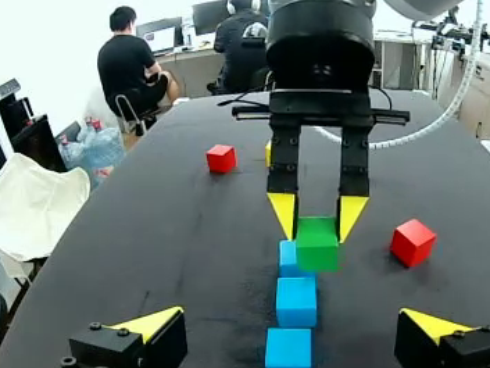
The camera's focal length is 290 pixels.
The green cube at column 318, row 235 has a width of 3.0 cm.
In the real scene, the red cube at column 412, row 242 and the green cube at column 318, row 235 are separated by 9.9 cm, point to point.
By my estimate, the blue cube at column 290, row 346 is 18.3 cm from the camera.
The z-distance from the camera to the green cube at column 318, row 235 is 21.5 cm.
